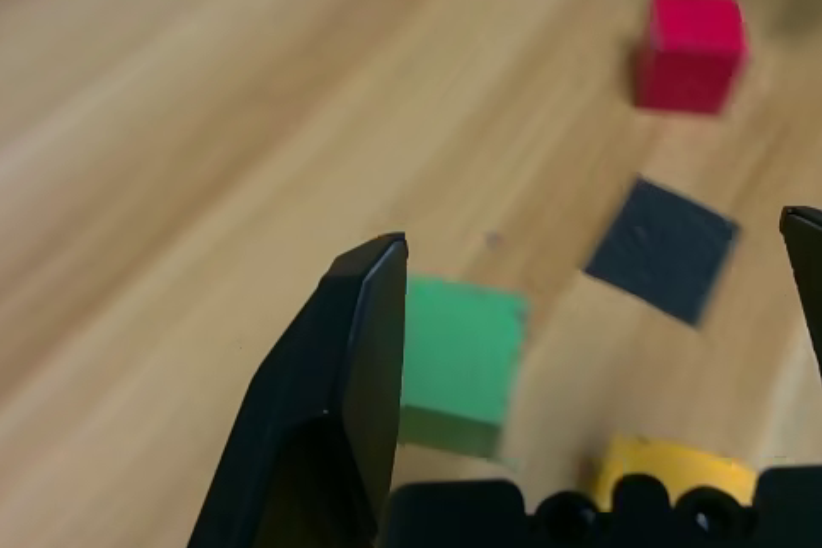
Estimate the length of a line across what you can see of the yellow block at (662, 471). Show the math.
Actual size ≈ 3.9 cm
Endpoints: (602, 474), (744, 467)
Size in pixels = √((744 - 602)² + (474 - 467)²) = 142 px
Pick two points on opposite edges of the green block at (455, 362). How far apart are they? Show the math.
Actual size ≈ 5.2 cm
Endpoints: (440, 449), (470, 284)
Size in pixels = √((470 - 440)² + (449 - 284)²) = 168 px
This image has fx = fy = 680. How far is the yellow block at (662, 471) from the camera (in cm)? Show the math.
Distance = focal length × actual size / size in pixels = 680 × 3.9 / 142 = 18.7 cm
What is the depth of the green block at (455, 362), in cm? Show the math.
Distance = focal length × actual size / size in pixels = 680 × 5.2 / 168 = 21.0 cm
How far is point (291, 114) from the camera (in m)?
0.29
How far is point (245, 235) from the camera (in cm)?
25.6
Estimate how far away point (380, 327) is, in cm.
9.8
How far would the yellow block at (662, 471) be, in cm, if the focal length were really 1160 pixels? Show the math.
Distance = focal length × actual size / size in pixels = 1160 × 3.9 / 142 = 31.9 cm
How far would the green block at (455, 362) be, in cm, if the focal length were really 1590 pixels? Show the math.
Distance = focal length × actual size / size in pixels = 1590 × 5.2 / 168 = 49.2 cm
